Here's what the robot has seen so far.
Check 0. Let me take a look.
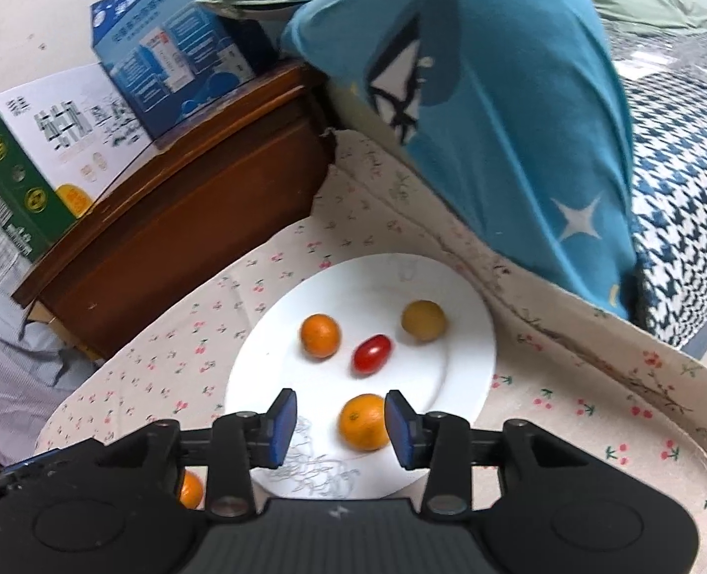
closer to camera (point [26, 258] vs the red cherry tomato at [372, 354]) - the red cherry tomato at [372, 354]
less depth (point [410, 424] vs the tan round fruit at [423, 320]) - point [410, 424]
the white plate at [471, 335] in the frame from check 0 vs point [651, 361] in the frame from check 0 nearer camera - point [651, 361] in the frame from check 0
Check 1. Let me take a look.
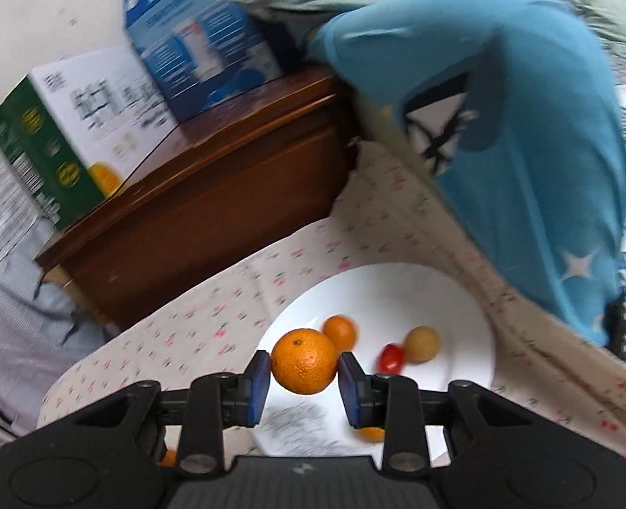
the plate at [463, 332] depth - 24.4 cm
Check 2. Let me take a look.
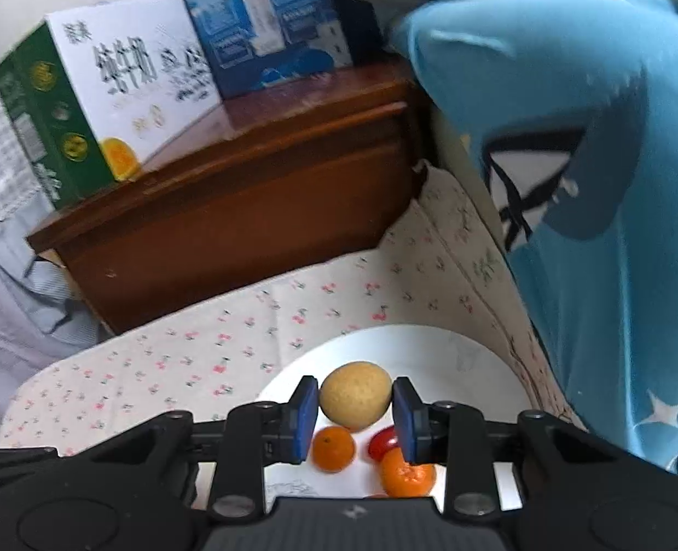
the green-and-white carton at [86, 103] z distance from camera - 31.6 cm
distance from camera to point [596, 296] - 11.8 cm
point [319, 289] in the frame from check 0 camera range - 31.8 cm
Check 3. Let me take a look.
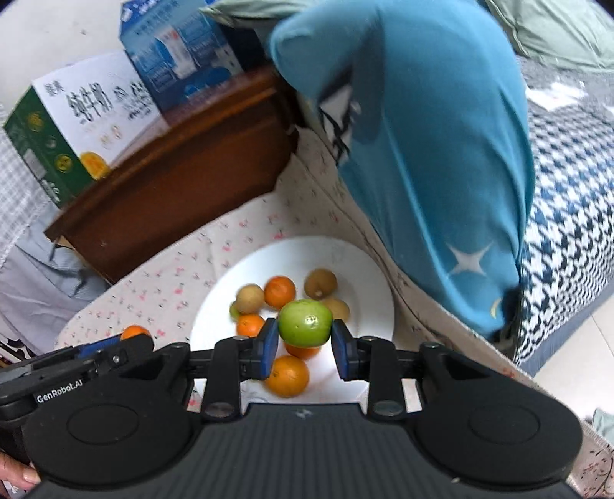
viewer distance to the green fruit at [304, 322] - 13.8 cm
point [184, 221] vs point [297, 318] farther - point [184, 221]
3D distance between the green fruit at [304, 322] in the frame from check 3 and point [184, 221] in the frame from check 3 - 35.7 cm
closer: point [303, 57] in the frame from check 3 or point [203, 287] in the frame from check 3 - point [303, 57] in the frame from check 3
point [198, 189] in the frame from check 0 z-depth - 37.4 cm
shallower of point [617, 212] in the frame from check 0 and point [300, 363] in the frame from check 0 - point [617, 212] in the frame from check 0
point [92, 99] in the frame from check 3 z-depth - 32.4 cm
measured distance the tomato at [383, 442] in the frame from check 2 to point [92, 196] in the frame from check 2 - 37.0 cm
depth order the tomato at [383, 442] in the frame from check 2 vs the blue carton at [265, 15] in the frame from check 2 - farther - the blue carton
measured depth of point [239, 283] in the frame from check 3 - 31.1 cm
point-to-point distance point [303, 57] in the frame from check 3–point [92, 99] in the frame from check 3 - 40.4 cm
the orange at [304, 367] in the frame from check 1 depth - 13.6 cm
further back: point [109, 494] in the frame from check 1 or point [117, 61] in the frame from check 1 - point [117, 61] in the frame from check 1
